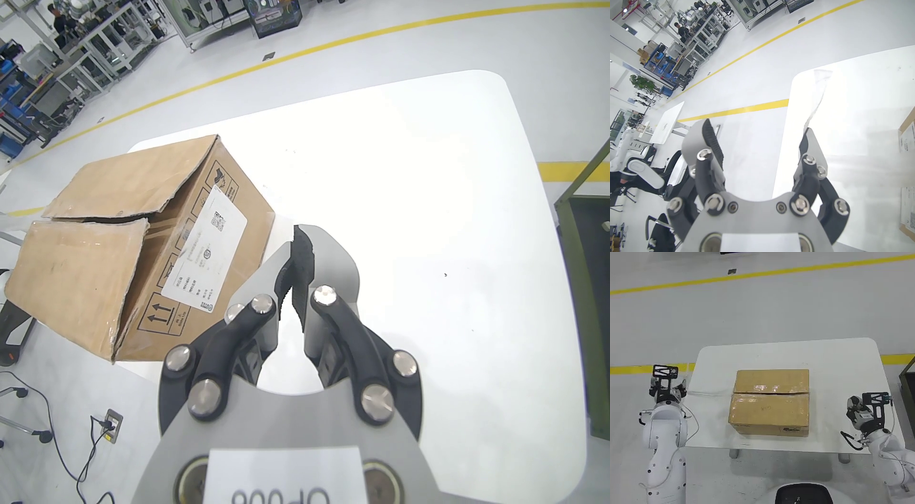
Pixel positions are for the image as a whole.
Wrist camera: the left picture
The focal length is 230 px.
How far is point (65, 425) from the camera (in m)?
1.052
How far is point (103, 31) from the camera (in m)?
3.417
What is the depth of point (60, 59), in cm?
351.3
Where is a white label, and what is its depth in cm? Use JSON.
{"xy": [205, 249], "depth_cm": 25.2}
